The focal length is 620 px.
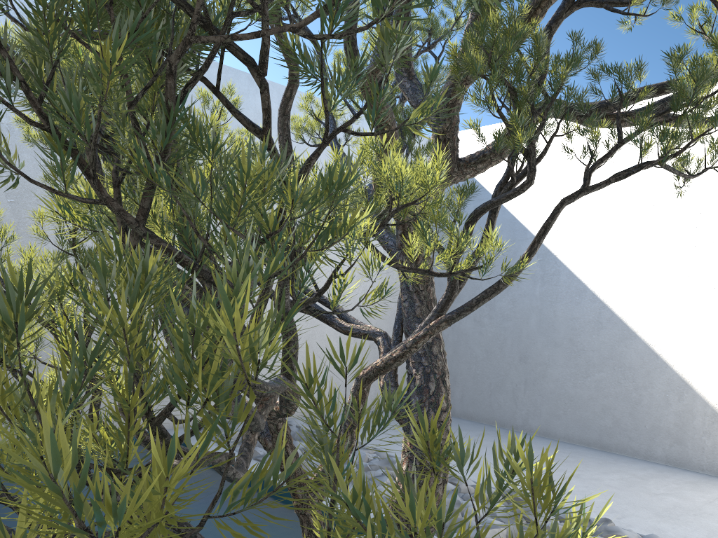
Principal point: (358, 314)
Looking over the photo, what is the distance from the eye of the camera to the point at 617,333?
15.7ft

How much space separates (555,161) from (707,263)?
1513 mm

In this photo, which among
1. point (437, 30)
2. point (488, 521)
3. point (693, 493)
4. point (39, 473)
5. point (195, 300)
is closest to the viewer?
point (39, 473)

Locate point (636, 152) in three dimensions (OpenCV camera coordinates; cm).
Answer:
(212, -123, 473)

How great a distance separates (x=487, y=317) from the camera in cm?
569

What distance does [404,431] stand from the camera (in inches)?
78.2

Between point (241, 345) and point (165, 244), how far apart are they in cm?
26

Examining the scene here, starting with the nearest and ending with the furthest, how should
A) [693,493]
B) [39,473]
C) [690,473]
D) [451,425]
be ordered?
[39,473] < [693,493] < [690,473] < [451,425]

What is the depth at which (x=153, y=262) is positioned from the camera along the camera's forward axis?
0.36 meters

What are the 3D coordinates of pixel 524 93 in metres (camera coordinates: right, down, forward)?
(0.36, -0.48, 1.34)

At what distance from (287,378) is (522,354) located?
442cm

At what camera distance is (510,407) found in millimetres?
5467

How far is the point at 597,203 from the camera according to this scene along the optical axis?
4950mm

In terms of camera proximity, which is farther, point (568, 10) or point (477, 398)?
point (477, 398)

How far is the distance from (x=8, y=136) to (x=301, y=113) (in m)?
2.26

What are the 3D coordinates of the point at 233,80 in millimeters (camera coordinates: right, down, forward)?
(-964, -1786, 4749)

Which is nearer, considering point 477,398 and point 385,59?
point 385,59

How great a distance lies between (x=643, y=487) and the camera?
3.82 metres

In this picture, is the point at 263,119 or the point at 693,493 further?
the point at 693,493

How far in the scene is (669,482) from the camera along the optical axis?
3998mm

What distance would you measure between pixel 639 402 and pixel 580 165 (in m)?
1.95

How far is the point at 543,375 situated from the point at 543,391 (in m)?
0.13

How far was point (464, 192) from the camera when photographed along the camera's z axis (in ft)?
4.67
